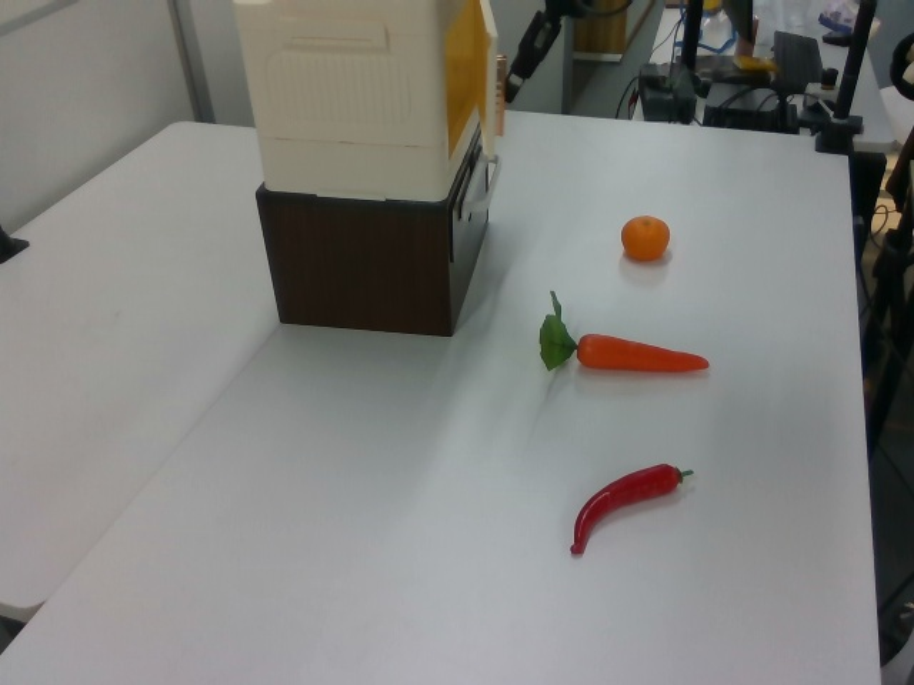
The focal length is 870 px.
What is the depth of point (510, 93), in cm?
108.1
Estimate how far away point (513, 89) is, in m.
1.076
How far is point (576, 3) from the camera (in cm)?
99.6
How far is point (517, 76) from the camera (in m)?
1.066
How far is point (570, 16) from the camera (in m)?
1.005
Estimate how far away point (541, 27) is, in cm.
101.3
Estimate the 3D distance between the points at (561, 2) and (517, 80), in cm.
11.3
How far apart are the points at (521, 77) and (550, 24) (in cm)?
7.7
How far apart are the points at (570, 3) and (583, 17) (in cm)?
2.9
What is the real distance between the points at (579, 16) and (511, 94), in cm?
12.4
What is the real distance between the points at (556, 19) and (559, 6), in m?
0.014
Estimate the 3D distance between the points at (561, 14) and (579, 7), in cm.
2.1
